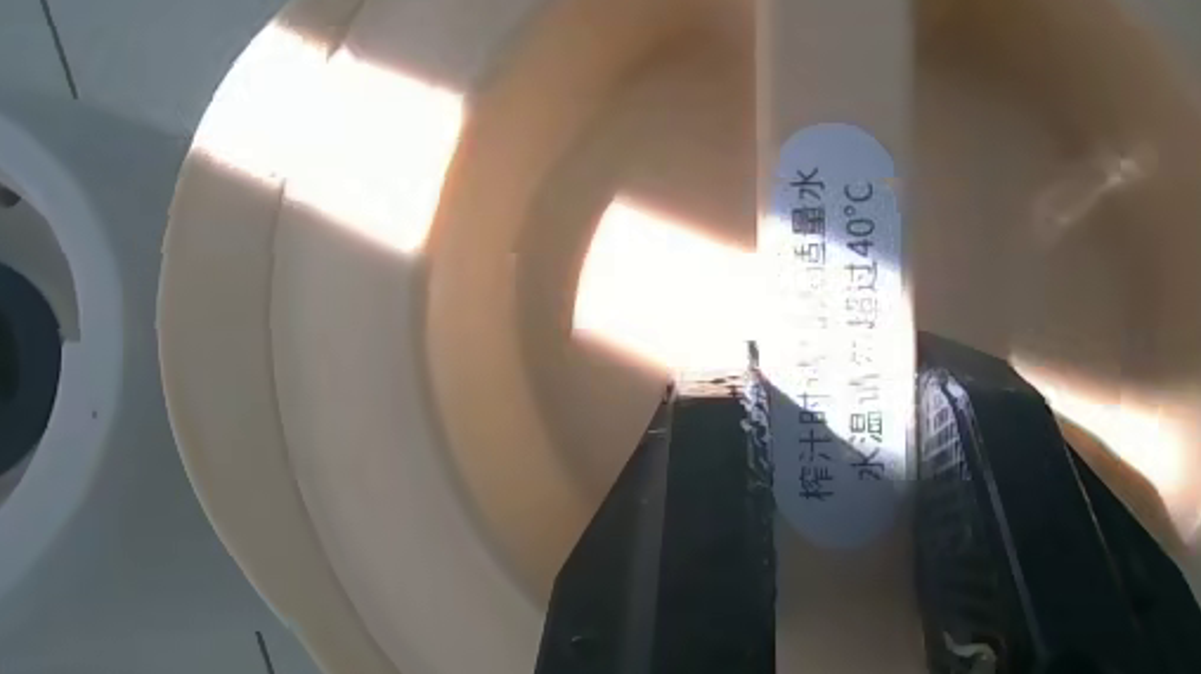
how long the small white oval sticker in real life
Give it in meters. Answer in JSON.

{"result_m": 0.042}

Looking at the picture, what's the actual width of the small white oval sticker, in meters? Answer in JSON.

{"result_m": 0.014}

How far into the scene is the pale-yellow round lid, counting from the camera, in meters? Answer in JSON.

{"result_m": 0.106}

